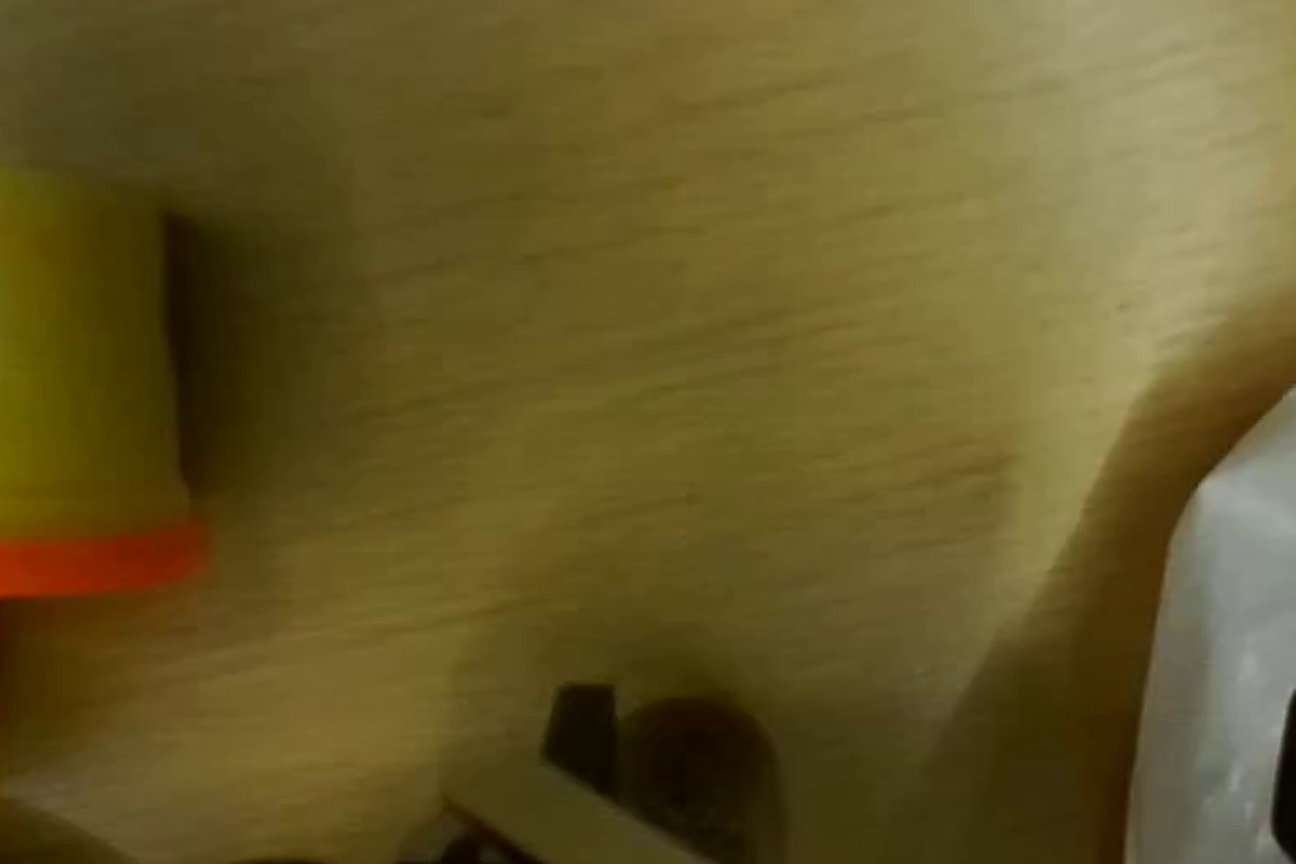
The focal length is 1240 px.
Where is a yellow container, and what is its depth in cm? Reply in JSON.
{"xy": [2, 487], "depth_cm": 15.7}
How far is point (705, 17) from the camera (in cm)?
19.0
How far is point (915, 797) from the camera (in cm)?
23.4
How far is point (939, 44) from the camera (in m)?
0.192
